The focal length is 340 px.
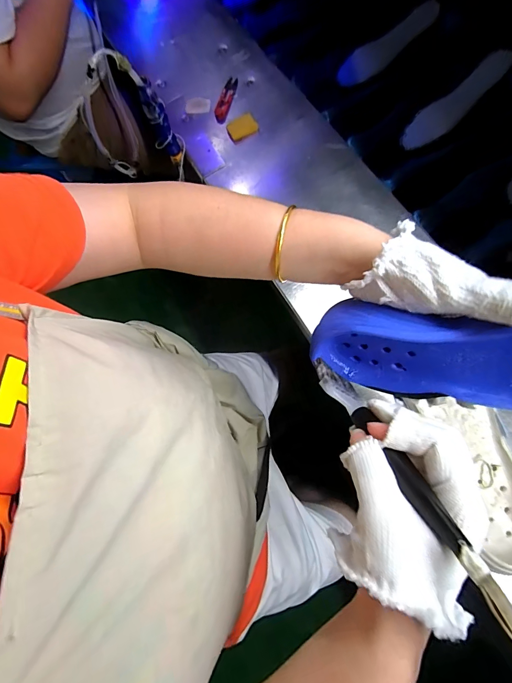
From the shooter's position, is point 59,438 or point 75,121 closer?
point 59,438

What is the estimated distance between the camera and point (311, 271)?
0.266m

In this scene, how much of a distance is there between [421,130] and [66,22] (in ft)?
2.298

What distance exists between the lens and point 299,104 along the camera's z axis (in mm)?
599

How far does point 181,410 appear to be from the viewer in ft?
0.808

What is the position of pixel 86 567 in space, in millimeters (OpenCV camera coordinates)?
(-80, 107, 164)

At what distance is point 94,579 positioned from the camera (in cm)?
16.5

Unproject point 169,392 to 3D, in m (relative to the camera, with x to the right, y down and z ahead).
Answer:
(-0.063, 0.036, 0.244)

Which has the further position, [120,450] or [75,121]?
[75,121]

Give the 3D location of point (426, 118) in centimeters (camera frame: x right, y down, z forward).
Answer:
(30.7, -40.5, 59.5)

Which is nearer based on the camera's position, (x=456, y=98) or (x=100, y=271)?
(x=100, y=271)

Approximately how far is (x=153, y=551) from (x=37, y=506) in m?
0.070

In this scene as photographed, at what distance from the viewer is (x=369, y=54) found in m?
0.638

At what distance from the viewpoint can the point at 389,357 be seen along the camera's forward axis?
27.9 cm

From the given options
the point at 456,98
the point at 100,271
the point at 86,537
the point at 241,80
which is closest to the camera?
the point at 86,537

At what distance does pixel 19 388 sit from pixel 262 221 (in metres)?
0.193

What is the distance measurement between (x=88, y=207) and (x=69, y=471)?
7.19 inches

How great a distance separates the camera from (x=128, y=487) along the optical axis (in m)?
0.191

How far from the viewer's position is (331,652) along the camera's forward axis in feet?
0.695

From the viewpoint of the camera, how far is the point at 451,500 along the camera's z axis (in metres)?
0.192

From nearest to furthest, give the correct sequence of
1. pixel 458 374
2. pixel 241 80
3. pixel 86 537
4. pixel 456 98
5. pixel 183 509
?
1. pixel 86 537
2. pixel 183 509
3. pixel 458 374
4. pixel 456 98
5. pixel 241 80

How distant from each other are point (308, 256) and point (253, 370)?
407 mm

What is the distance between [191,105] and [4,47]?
0.297 meters
